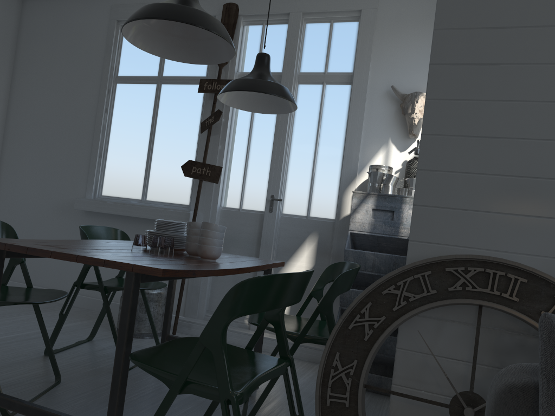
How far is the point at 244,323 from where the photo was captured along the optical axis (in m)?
4.78

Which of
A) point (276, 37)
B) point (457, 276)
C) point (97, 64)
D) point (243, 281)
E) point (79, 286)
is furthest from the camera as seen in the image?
point (97, 64)

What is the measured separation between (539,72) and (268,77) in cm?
224

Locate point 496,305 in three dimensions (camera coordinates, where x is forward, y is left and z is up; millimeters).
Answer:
(1764, -803, -327)

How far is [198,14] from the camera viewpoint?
8.33ft

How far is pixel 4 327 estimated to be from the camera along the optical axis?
4191 mm

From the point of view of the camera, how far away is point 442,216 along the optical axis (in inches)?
76.6

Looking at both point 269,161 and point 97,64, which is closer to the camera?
point 269,161

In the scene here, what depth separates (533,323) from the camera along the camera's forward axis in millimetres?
1708

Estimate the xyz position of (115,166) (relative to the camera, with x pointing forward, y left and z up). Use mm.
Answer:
(5481, 1845, 572)

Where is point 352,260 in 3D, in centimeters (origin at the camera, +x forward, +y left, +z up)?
(373, -58, -34)

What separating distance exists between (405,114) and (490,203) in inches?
98.5

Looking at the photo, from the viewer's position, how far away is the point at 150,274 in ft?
6.27

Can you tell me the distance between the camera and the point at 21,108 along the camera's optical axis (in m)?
5.96

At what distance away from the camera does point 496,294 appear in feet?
5.86

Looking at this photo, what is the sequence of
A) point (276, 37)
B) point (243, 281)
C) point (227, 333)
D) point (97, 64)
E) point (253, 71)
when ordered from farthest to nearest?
point (97, 64), point (276, 37), point (227, 333), point (253, 71), point (243, 281)

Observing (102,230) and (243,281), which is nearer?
(243,281)

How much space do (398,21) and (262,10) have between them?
1.39 meters

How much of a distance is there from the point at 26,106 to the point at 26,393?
4244mm

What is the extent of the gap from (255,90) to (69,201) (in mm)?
3140

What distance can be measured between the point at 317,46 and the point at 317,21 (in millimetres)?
244

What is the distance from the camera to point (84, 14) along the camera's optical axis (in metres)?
5.72

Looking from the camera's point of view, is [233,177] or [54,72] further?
[54,72]
